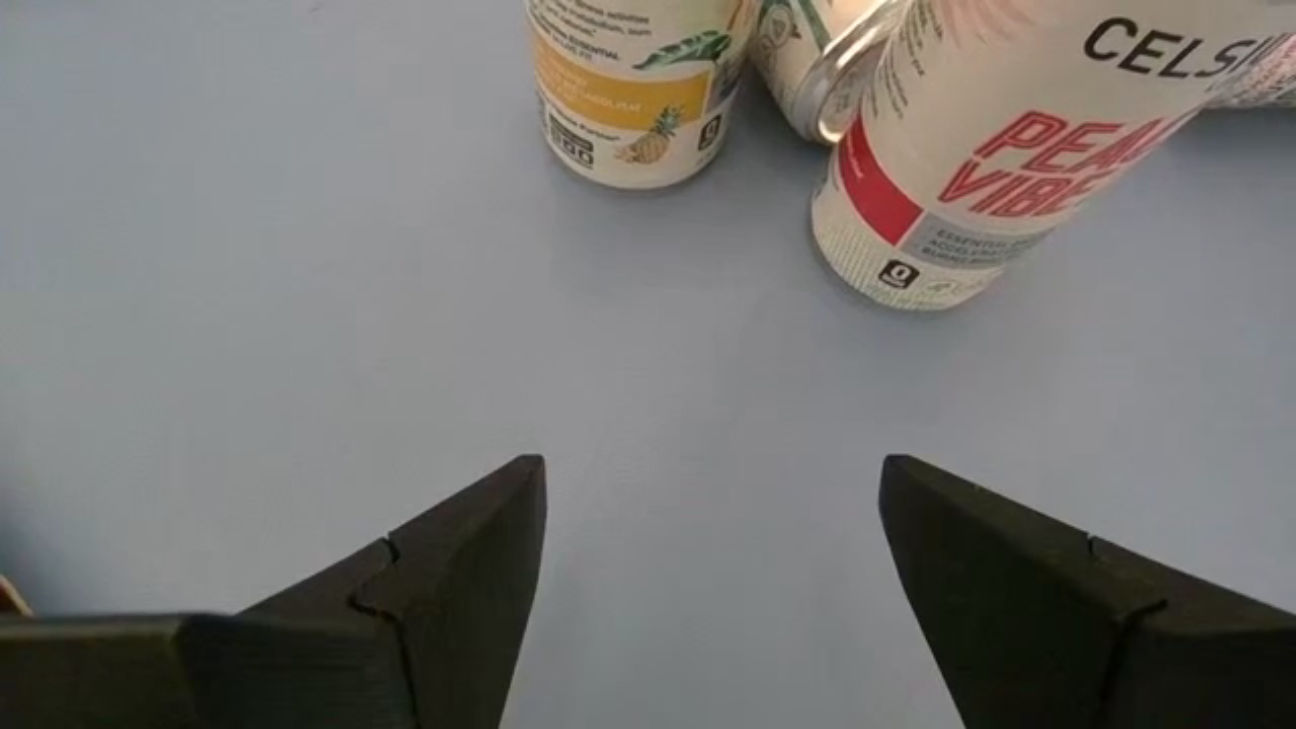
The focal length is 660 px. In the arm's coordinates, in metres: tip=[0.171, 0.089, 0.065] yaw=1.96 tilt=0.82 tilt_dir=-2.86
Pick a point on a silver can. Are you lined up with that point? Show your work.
Silver can: at (821, 37)
Where the gripper would land if lowered vertically: (666, 558)
Gap right in the picture ≈ 0.032 m
Gap up in the picture ≈ 0.119 m
Picture right, in the arm's axes = (cos(yaw), sin(yaw)) = (cos(1.96), sin(1.96)) = (-0.379, 0.925)
Picture up, in the arm's axes = (-sin(yaw), cos(yaw)) = (-0.925, -0.379)
Move = gap right * picture right + gap up * picture up = 0.032 * (-0.379, 0.925) + 0.119 * (-0.925, -0.379) = (-0.122, -0.016) m
Goal = tip + move = (0.171, 0.089) + (-0.122, -0.016) = (0.049, 0.073) m
Length of the move = sqrt((-0.122)^2 + (-0.016)^2) = 0.123 m
Lined up (within 0.02 m)? 0.123 >= 0.02, so no
